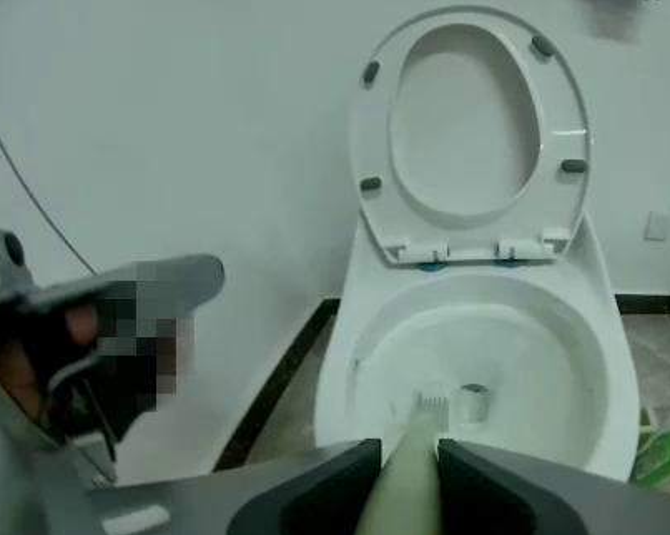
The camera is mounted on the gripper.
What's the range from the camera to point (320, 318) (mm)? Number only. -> 1068
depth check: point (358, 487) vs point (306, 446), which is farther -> point (306, 446)
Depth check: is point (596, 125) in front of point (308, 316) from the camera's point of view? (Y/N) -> Y
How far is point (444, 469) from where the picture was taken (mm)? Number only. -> 74
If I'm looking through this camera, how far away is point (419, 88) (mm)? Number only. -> 356
